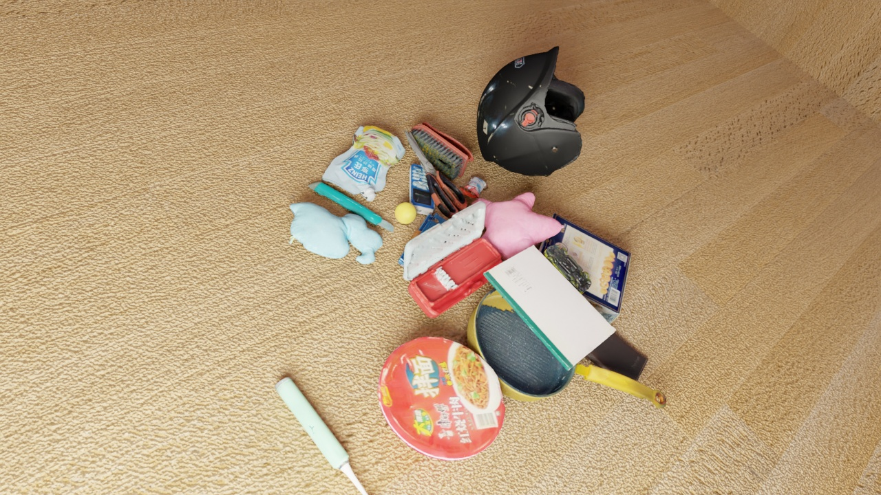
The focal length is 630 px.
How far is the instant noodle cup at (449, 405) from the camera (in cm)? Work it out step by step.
Edge pixels: (378, 398), (502, 398)
True span parallel to the image plane ≈ 18.2 cm
Span in the image = 502 − 378 = 124 px
Distance = focal length × true span ÷ span in the image = 630 × 18.2 ÷ 124 = 92.5 cm
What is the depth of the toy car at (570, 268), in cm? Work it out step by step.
Edge pixels: (548, 245), (589, 287)
True span parallel to the image plane ≈ 10.7 cm
Span in the image = √((589 − 548)² + (287 − 245)²) = 59 px
Distance = focal length × true span ÷ span in the image = 630 × 10.7 ÷ 59 = 114.3 cm
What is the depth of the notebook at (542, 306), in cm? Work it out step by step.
Edge pixels: (505, 260), (592, 351)
True span parallel to the image plane ≈ 21.3 cm
Span in the image = √((592 − 505)² + (351 − 260)²) = 126 px
Distance = focal length × true span ÷ span in the image = 630 × 21.3 ÷ 126 = 106.5 cm
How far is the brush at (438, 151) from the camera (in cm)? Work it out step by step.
Edge pixels: (410, 129), (466, 167)
True span parallel to the image plane ≈ 14.1 cm
Span in the image = √((466 − 410)² + (167 − 129)²) = 68 px
Distance = focal length × true span ÷ span in the image = 630 × 14.1 ÷ 68 = 130.6 cm
